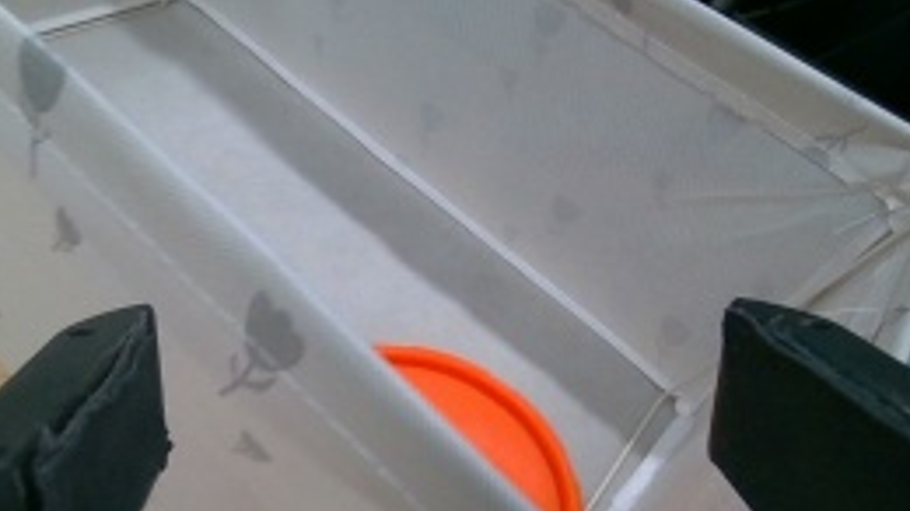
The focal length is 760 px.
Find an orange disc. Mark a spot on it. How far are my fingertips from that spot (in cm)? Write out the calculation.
Where the fingertips would meet: pixel (436, 334), depth ≈ 11.2 cm
Orange disc: pixel (484, 418), depth ≈ 38.8 cm
Forward = object depth − fingertip depth = 38.8 − 11.2 = 27.6 cm
Right of the fingertips ≈ 4.6 cm
Down from the fingertips ≈ 5.9 cm
Straight-line distance = √(forward² + right² + down²) = √(27.6² + 4.6² + 5.9²) = 28.6 cm
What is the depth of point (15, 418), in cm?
6.9
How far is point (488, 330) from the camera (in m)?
0.434
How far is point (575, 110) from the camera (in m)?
0.407
